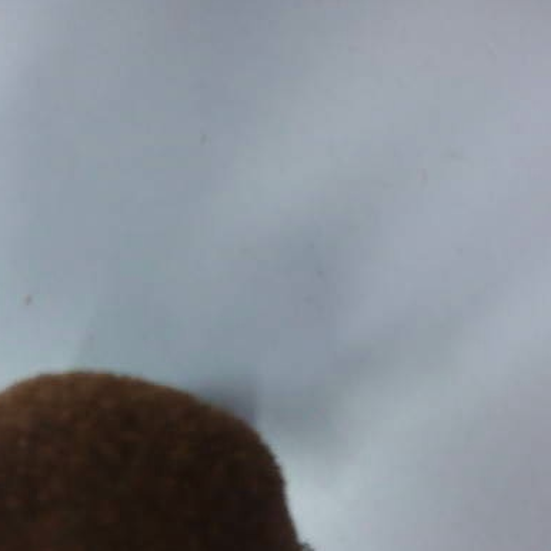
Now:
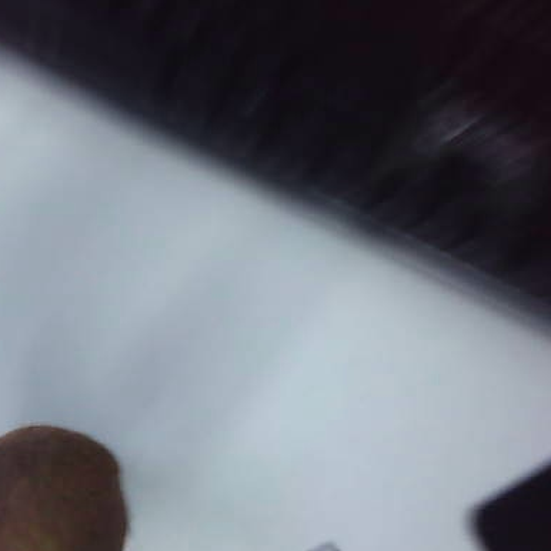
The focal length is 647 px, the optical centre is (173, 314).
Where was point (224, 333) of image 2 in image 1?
[441, 183]
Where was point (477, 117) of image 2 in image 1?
out of view
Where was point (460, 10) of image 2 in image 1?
out of view
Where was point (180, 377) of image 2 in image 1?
[352, 261]
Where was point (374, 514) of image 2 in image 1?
out of view
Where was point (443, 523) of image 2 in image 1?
out of view
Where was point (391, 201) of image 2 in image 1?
out of view
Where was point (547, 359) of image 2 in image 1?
out of view
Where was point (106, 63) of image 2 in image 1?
out of view
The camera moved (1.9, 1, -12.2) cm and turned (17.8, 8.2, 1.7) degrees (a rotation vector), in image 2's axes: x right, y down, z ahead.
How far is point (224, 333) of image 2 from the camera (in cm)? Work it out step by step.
Same point in image 1: (441, 183)
Lens distortion: small
Without the rotation = (441, 183) rotated by (-17.8, -8.2, -1.7) degrees = (333, 382)
Parallax in x = 333 - 224 = 109 px
Pixels from centre = 333 - 173 = 160 px
Depth = (focal length * move right - pixels from centre * move ahead) / parallax = (647 * 1.9 - 160 * (-12.2)) / 109 = (1229.3 - (-1952)) / 109 = 3181.3 / 109 = 29.2 cm
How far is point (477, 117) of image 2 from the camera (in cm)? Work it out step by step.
Same point in image 1: out of view, so can't triangulate
Estimated depth ~ 27.3 cm
